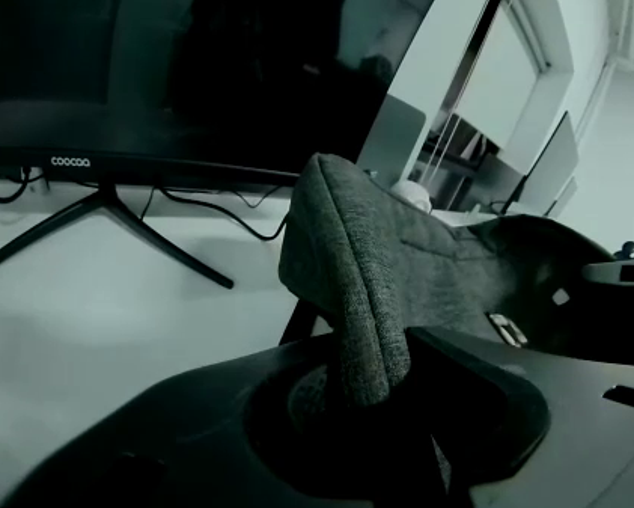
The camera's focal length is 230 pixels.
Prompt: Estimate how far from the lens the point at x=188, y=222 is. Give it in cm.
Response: 31.4

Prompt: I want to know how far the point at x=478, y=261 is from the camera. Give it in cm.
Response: 22.6

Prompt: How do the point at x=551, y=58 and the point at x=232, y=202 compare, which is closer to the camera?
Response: point at x=232, y=202

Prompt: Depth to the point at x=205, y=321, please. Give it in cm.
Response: 22.6

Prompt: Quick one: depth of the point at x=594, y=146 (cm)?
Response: 97.9

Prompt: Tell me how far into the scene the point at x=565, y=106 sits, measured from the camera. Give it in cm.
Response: 67.1

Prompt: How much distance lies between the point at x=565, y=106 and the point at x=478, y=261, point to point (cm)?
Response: 165.6

